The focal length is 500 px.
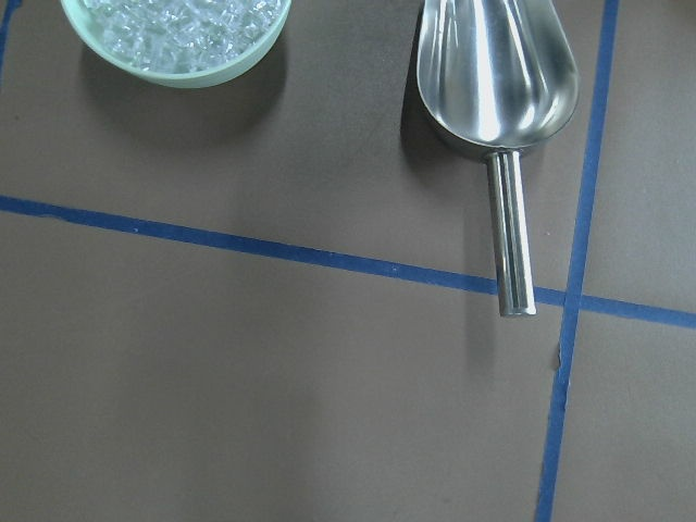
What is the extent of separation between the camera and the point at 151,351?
319 millimetres

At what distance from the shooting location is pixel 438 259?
0.329 metres

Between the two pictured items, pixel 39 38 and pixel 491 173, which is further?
pixel 39 38

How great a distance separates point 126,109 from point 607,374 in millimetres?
359

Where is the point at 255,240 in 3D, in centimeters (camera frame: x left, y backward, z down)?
(6.1, -32.6, -1.2)

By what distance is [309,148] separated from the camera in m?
0.332

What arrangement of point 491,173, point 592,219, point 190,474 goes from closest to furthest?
point 491,173, point 190,474, point 592,219

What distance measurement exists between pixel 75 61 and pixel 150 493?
283 mm

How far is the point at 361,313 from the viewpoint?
12.77 inches

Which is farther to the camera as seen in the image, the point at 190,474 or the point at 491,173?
the point at 190,474

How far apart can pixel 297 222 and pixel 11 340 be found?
195mm

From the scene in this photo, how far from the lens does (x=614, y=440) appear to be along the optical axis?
1.059 ft

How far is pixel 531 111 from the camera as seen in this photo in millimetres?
311

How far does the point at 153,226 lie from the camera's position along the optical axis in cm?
32.5

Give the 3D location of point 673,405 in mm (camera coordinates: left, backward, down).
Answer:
(-211, -326, 95)

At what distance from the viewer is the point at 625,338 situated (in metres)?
0.328

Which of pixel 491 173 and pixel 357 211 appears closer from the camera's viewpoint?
pixel 491 173

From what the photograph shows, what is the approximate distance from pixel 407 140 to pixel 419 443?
0.644 feet

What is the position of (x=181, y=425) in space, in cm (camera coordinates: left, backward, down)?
(10.6, -31.5, 10.4)

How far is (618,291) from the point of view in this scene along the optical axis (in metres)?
0.331

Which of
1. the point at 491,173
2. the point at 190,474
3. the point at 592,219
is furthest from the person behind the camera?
the point at 592,219

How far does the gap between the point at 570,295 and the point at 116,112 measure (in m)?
0.321

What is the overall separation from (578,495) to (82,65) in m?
0.426
